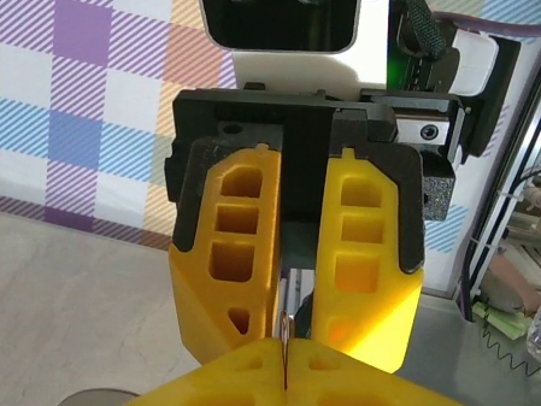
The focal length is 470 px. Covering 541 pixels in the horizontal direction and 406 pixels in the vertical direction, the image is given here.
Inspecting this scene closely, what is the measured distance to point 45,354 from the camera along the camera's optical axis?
523 millimetres

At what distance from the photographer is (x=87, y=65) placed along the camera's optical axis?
29.09 inches

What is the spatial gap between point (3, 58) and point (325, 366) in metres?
0.836

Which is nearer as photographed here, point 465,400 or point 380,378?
point 380,378

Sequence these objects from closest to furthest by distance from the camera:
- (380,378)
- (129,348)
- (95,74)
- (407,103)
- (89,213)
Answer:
1. (380,378)
2. (407,103)
3. (129,348)
4. (95,74)
5. (89,213)

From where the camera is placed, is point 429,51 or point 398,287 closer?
point 398,287

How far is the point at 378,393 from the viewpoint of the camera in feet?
0.234

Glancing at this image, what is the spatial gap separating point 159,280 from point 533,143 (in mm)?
586

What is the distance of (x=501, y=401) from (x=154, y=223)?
592 mm

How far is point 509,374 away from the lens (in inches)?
26.00

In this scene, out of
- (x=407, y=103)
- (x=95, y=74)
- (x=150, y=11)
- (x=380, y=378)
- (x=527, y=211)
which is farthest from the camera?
(x=527, y=211)

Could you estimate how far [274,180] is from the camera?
131 mm

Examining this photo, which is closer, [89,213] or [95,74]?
[95,74]

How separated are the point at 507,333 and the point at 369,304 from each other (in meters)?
0.740

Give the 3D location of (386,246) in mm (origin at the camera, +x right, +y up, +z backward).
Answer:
(29, -11, -118)

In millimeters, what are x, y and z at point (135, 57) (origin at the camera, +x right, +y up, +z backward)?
(-208, 225, -727)

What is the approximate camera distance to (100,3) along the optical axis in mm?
700

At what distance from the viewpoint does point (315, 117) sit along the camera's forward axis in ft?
0.493

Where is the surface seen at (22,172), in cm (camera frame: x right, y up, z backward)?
(-42.9, 5.2, -82.1)

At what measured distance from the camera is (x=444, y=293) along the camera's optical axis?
815mm

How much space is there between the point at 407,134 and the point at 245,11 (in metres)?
0.071

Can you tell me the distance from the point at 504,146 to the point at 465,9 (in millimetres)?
214

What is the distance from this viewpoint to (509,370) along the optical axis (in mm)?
669
